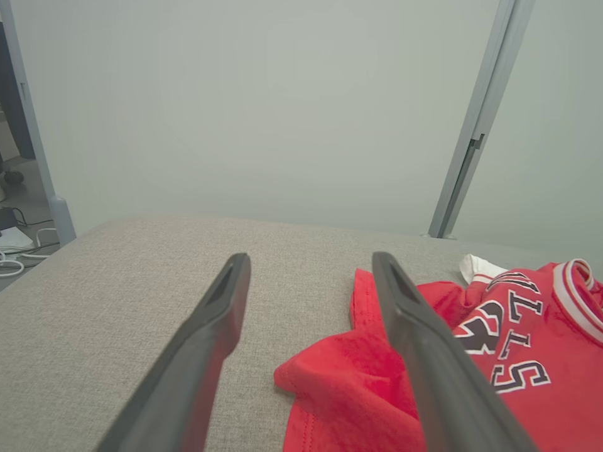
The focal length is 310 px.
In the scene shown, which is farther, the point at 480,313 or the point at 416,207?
the point at 416,207

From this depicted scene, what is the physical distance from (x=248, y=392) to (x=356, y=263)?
20.9 cm

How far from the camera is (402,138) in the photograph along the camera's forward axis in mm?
695

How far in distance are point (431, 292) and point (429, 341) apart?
225mm

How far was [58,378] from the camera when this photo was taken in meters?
0.220

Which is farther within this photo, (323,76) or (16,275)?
(16,275)

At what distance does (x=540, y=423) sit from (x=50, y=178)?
1028 mm

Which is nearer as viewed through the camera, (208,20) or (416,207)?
(208,20)

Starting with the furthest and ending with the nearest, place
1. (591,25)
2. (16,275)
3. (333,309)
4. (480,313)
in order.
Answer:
(16,275), (591,25), (333,309), (480,313)

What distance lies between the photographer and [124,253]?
377 mm

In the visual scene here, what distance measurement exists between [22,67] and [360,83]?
28.57 inches

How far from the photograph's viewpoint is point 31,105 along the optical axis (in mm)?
710

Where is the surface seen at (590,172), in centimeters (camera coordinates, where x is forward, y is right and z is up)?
(69.7, 70.5, 13.1)

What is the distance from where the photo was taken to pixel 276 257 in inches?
14.93

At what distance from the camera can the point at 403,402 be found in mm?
174

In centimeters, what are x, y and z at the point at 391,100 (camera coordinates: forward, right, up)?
(66.2, 19.4, 27.1)

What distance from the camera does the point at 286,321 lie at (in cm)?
27.8

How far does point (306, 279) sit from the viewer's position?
13.31 inches

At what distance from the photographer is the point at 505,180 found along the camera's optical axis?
0.726m

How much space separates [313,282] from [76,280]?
0.250 m

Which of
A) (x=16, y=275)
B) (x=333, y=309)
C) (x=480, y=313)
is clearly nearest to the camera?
(x=480, y=313)

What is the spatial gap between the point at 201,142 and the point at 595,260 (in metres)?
0.803

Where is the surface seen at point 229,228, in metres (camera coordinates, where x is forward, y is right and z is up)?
(0.452, -0.103, -0.004)
